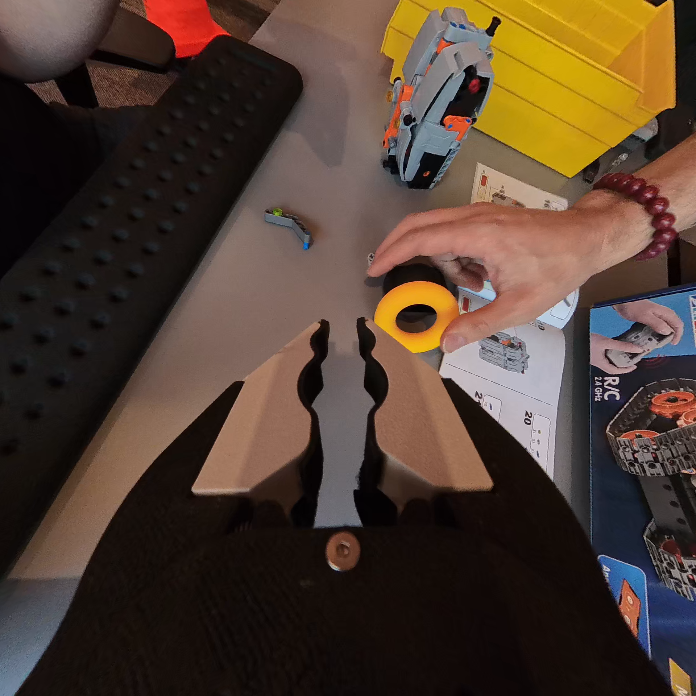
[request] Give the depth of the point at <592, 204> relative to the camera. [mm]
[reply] 203 mm
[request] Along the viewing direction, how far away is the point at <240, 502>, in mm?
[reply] 62 mm
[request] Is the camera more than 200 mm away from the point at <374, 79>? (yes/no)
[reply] Yes
